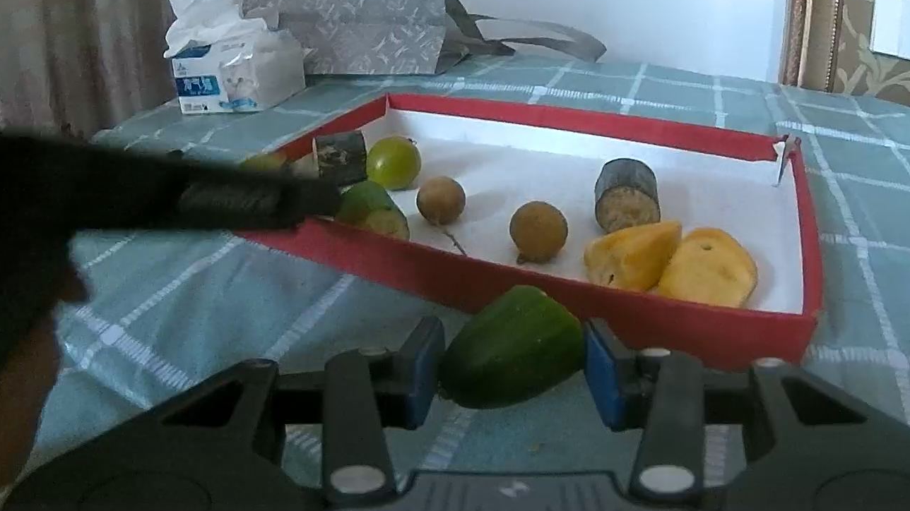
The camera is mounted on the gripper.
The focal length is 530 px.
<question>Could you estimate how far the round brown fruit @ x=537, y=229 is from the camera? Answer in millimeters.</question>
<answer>Roughly 261 mm.</answer>
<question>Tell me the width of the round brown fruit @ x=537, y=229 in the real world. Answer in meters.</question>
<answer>Roughly 0.029 m.</answer>
